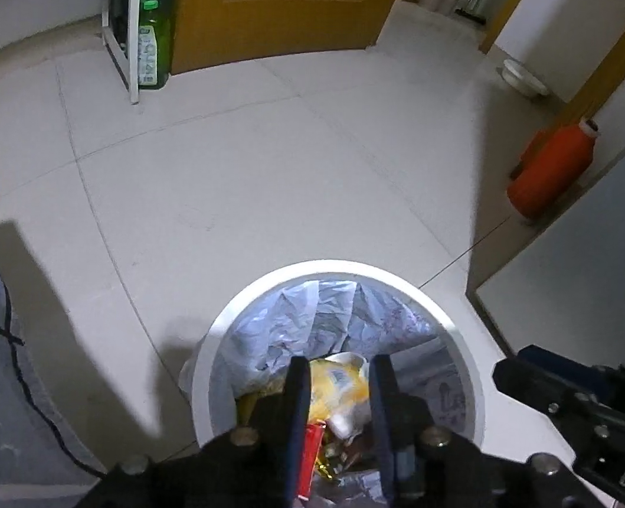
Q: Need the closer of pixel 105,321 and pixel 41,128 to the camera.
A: pixel 105,321
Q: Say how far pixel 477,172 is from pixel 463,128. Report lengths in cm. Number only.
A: 22.9
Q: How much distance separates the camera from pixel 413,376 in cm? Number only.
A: 33.4
